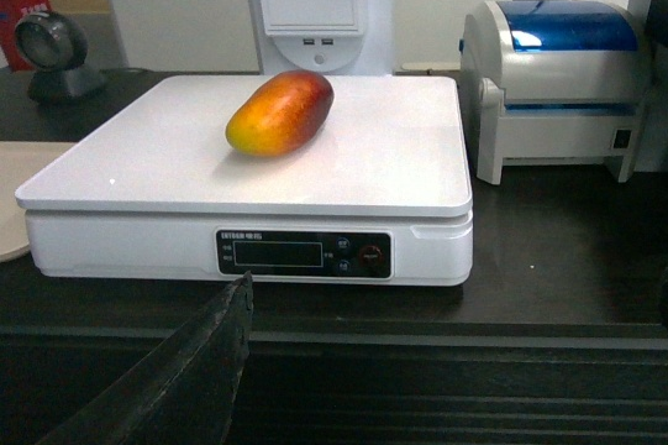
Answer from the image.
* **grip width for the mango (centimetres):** 5.9
